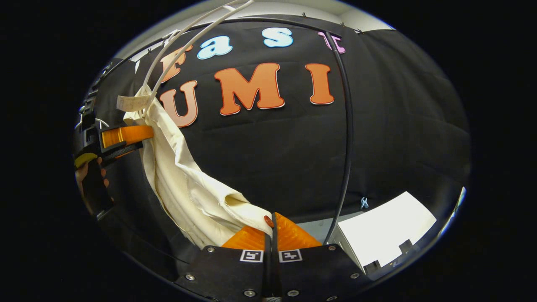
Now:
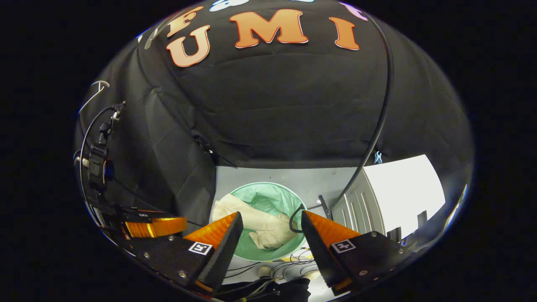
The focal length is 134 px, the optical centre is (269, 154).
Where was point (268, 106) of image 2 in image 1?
[252, 172]
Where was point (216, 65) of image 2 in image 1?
[205, 131]
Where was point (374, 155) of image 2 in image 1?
[359, 201]
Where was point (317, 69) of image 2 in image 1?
[294, 135]
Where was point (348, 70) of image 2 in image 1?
[324, 129]
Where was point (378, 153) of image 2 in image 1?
[364, 199]
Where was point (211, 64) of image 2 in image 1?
[199, 130]
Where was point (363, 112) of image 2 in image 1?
[342, 167]
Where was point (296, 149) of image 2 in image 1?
[281, 208]
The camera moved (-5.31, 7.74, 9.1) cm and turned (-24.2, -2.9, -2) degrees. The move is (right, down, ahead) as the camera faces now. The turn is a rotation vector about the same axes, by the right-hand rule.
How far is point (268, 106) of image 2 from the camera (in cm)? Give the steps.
Match in image 1: (252, 172)
Lens distortion: too large to triangulate
Depth by eye ≈ 64.7 cm
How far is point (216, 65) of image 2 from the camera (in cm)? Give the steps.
Match in image 1: (205, 131)
Lens distortion: too large to triangulate
Depth by eye ≈ 49.1 cm
